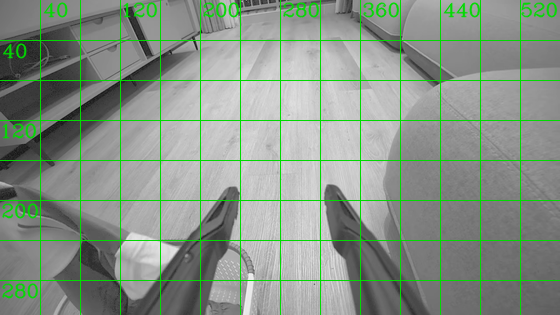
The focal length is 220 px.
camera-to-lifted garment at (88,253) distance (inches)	11.3
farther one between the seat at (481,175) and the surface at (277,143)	surface at (277,143)
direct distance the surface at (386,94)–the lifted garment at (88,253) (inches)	46.2
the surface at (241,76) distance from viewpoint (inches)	60.7
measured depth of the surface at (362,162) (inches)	28.1
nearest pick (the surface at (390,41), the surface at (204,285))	surface at (204,285)
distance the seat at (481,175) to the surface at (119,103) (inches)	72.9
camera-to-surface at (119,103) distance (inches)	58.0
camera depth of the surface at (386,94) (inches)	41.3
